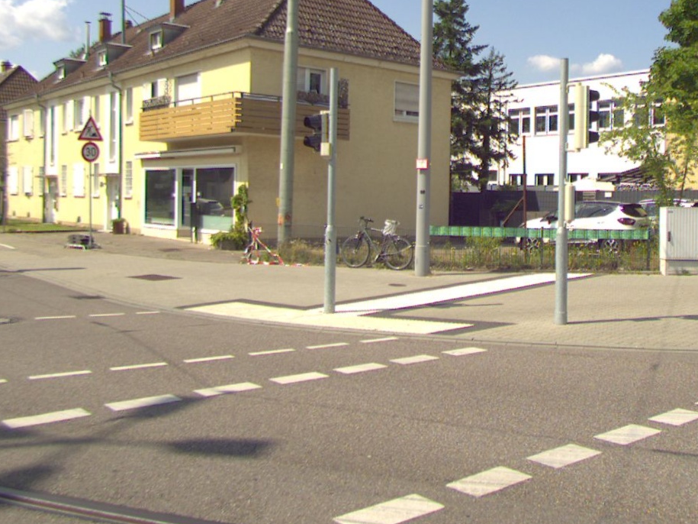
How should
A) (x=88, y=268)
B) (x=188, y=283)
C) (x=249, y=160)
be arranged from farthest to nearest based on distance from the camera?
(x=249, y=160) > (x=88, y=268) > (x=188, y=283)

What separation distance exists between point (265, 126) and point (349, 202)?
184 inches

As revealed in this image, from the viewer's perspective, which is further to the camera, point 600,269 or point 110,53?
point 110,53

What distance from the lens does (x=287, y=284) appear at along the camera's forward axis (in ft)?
47.3

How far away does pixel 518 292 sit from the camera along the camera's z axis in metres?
12.8

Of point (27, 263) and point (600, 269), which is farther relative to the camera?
point (27, 263)

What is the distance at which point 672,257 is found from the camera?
15404mm

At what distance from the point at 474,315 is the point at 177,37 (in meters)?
23.8

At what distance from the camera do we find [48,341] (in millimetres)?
8948

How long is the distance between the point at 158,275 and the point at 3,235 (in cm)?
1680

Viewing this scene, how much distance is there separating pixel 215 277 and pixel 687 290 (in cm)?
910

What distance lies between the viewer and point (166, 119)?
85.1ft

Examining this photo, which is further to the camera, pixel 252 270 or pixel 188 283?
pixel 252 270

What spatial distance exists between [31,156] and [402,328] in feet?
120

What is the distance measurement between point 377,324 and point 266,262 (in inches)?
349

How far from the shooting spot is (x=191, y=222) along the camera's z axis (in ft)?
86.2

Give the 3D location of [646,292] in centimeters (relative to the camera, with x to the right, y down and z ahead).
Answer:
(510, 52, 1264)

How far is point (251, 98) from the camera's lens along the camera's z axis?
2250cm

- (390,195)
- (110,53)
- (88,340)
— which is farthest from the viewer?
(110,53)

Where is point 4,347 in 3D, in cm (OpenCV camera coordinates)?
(-367, 86, 862)

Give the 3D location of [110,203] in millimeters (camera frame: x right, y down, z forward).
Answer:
(-10073, -2430, 33349)

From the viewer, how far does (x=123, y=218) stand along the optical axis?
31.5 m

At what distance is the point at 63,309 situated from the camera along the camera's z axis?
38.7ft
